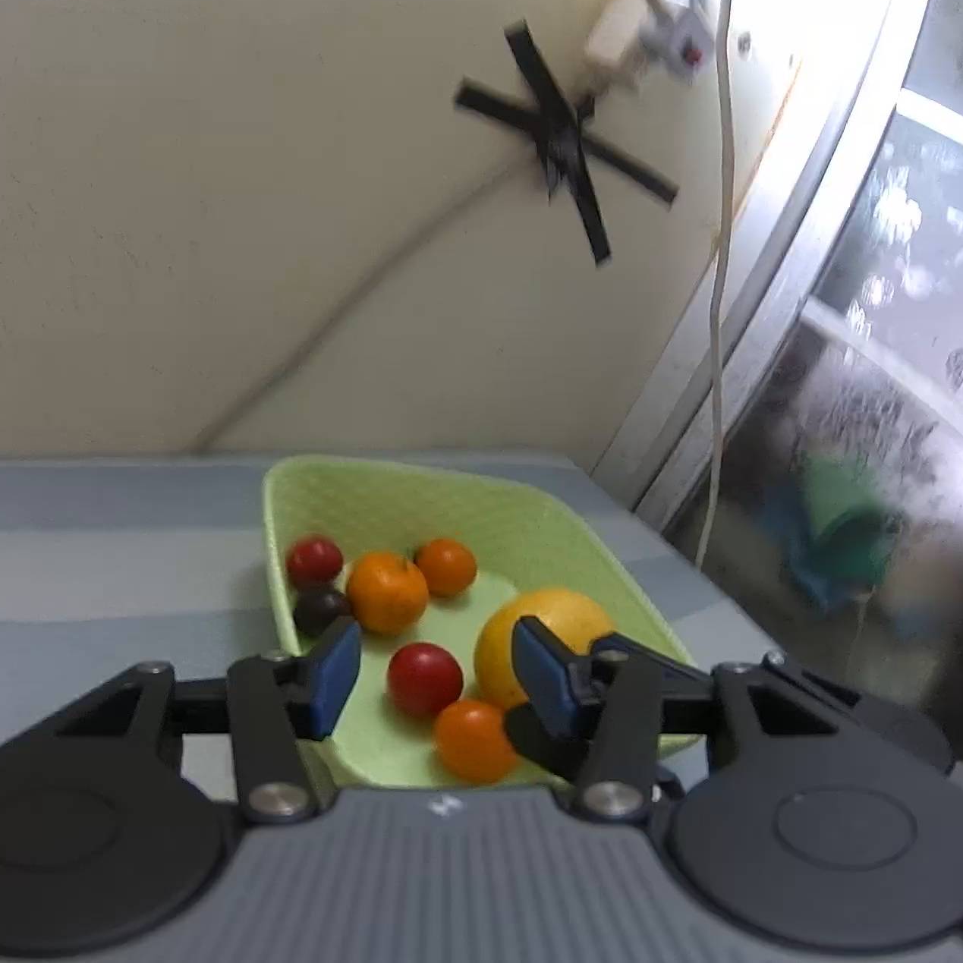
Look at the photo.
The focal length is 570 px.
In reality, the small orange seen at (386,587) is 35 millimeters wide.
In the real scene, the dark tomato seen at (424,677) and the orange tomato seen at (475,748) are separated by 37 millimeters, point to point.
